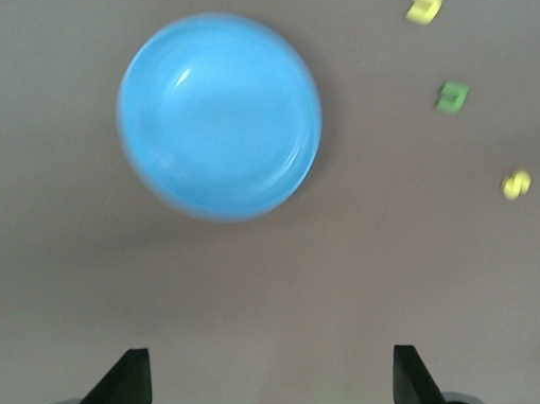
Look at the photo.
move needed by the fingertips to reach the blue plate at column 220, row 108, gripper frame left by 7.1 centimetres / up by 13.3 centimetres / forward by 26.2 centimetres
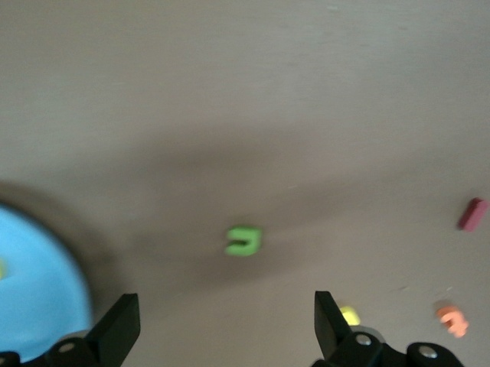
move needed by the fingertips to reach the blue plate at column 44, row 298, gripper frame left by 16.7 centimetres / down by 4.4 centimetres / forward by 8.9 centimetres
